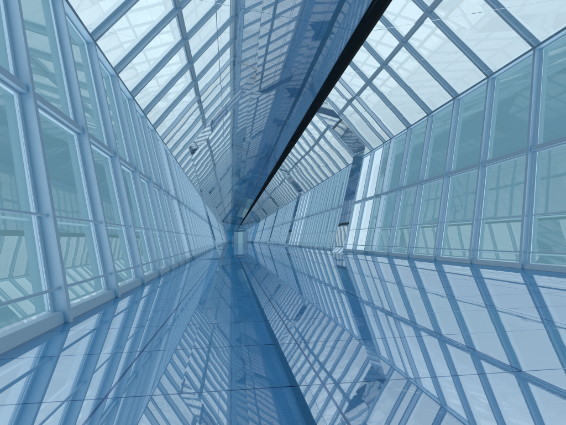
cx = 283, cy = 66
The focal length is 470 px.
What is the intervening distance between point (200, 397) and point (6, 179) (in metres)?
28.9

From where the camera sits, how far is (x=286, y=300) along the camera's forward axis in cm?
526

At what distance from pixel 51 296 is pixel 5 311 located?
2411cm

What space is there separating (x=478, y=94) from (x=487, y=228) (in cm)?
1154

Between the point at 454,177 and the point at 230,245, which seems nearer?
the point at 454,177

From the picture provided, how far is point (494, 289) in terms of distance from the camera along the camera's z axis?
5730mm

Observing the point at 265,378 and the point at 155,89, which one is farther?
the point at 155,89

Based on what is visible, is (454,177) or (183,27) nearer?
(183,27)

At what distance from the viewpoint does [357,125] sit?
48.3 feet

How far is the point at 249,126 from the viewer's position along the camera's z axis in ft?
45.9

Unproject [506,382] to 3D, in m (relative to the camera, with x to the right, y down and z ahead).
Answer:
(1.04, 1.47, 2.18)

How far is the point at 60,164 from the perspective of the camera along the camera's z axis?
24172 millimetres

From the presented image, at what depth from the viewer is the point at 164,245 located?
1189cm

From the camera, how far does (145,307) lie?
200 inches

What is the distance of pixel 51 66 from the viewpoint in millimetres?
30676

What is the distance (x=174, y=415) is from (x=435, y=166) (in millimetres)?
35308

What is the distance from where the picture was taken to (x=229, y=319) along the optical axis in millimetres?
4160

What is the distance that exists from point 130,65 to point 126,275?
11.7m

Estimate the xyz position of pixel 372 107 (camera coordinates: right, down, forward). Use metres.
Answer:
(2.43, 1.11, 12.64)

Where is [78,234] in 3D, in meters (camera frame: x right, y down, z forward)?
(-8.90, 7.31, 20.34)

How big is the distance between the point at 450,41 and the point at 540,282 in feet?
13.2

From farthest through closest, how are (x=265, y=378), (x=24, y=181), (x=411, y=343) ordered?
(x=24, y=181), (x=411, y=343), (x=265, y=378)

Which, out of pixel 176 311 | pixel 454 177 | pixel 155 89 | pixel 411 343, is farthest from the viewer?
pixel 454 177
